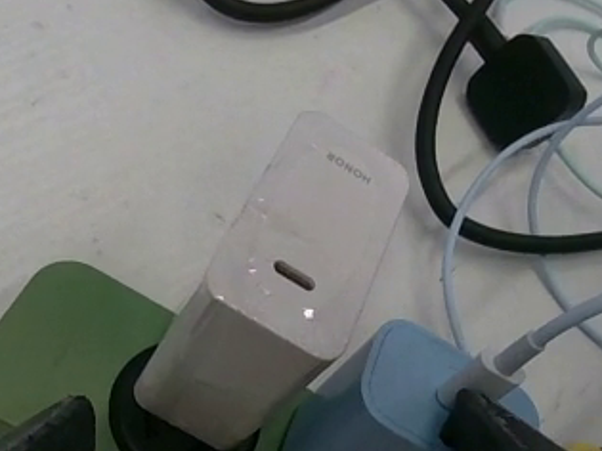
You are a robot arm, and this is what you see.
- Is the white charger seen at (274, 289) broader than 15 millimeters? (yes/no)
- yes
- Can you tell me if the black plug is too wide for a gripper that opens to 20 millimeters? (yes/no)
- yes
- depth check: moving the black plug to the white charger seen at (274, 289), does it go closer to the camera or farther from it?
- closer
- Which lateral direction should the black plug be displaced in so that it is horizontally centred in the frame, the camera remaining stationary?
- left
- Would a robot that picked up the blue charger seen at (387, 434) and carried it to the black plug need to move it farther from the camera or closer to the camera?
- farther
- Compared to the green power strip, does the white charger seen at (274, 289) lie to the left or the right in this wrist-camera image?
- right
- is the blue charger seen at (387, 434) left or right of the green power strip in this picture?
- right
